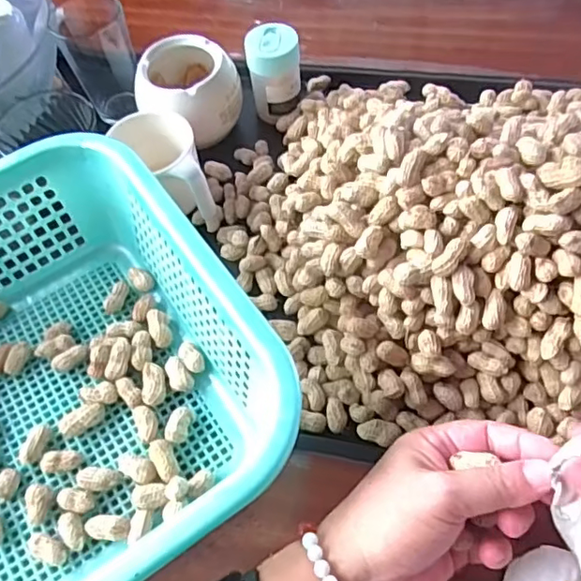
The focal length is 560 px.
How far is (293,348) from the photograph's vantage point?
0.417 m

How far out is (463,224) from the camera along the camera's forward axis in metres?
0.376

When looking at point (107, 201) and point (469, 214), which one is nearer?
point (469, 214)

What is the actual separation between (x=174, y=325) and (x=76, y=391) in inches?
3.32

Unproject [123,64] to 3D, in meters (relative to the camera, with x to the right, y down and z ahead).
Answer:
(-0.158, -0.213, 0.527)

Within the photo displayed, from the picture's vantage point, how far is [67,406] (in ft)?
1.323

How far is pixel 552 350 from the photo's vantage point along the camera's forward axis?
35.9 centimetres

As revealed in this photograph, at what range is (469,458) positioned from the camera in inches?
11.90

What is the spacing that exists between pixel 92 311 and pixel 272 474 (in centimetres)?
23.3

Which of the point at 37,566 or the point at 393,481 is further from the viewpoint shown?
the point at 37,566

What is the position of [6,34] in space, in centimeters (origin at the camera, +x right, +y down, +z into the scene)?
(-24.9, -22.5, 49.1)

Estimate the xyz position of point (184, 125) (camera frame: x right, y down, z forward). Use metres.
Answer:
(-0.090, -0.140, 0.475)

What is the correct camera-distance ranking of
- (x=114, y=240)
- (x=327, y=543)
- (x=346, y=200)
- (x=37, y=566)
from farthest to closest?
(x=114, y=240), (x=346, y=200), (x=37, y=566), (x=327, y=543)

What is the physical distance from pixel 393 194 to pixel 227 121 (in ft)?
0.678

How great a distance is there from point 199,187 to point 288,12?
308mm

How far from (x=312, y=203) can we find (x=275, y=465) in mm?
219

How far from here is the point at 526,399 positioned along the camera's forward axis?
1.271 ft

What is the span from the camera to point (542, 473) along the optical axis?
278 mm

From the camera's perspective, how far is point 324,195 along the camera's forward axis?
17.21 inches

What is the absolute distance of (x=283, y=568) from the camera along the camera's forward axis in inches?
11.03

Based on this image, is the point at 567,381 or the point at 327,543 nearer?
the point at 327,543

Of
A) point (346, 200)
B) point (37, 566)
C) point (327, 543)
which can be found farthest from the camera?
point (346, 200)

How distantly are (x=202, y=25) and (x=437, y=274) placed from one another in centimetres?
44.0
